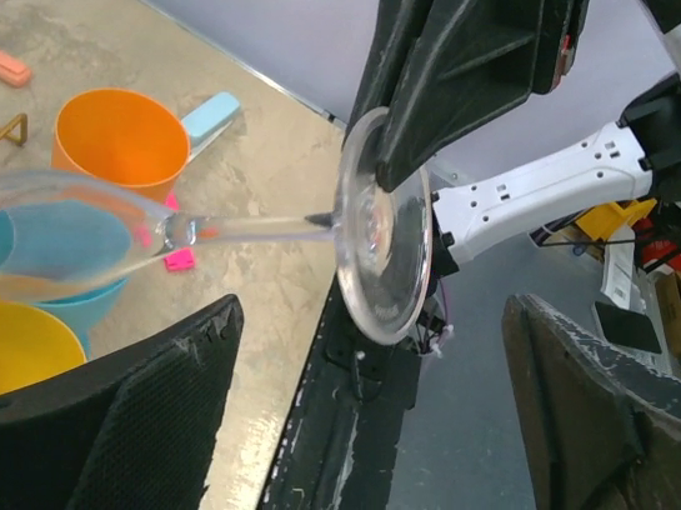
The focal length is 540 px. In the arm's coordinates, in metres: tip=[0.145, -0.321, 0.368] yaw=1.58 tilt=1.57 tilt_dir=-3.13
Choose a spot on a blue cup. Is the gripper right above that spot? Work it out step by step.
Blue cup: pixel (81, 310)
Where the gripper would land: (383, 306)
Offset right in the image ≈ -0.080 m
Offset up in the image ≈ 0.078 m
Image right, in the arm's axes = (cos(yaw), sin(yaw)) = (cos(1.58), sin(1.58)) = (-0.009, 1.000)
Image up, in the arm's axes = (-sin(yaw), cos(yaw)) = (-1.000, -0.009)
Move = offset right × image right + offset up × image up = -0.080 × (-0.009, 1.000) + 0.078 × (-1.000, -0.009) = (-0.077, -0.081) m
Target = tip + move = (0.145, -0.321) + (-0.077, -0.081) = (0.068, -0.402) m
Length of the move = √((-0.077)² + (-0.081)²) = 0.112 m
Lined up (within 0.02 m)? 0.112 ≥ 0.02, so no
